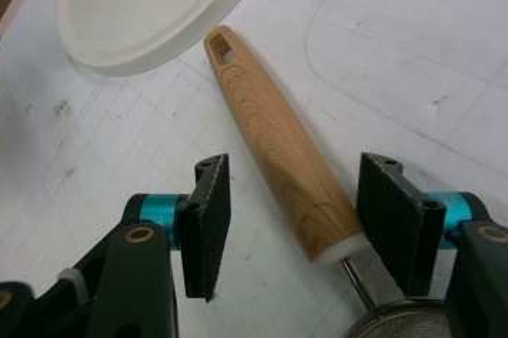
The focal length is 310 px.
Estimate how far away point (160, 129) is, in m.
0.172
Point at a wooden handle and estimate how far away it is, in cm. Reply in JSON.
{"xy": [307, 191], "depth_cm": 10.9}
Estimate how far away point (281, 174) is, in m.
0.116
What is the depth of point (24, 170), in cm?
23.6
